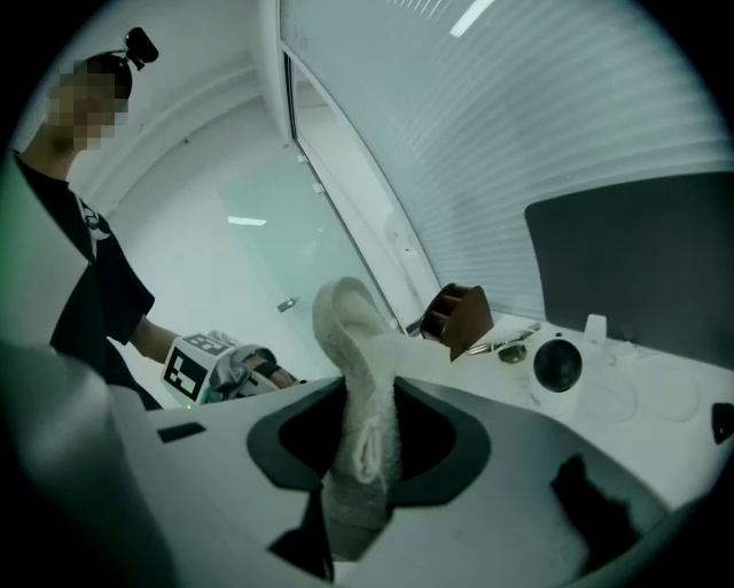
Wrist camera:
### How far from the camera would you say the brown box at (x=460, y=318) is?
34.8 centimetres

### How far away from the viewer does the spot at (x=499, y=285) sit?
39.2 centimetres

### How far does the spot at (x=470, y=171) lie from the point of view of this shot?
29.5 centimetres

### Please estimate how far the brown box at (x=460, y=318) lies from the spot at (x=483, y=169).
31.7 centimetres

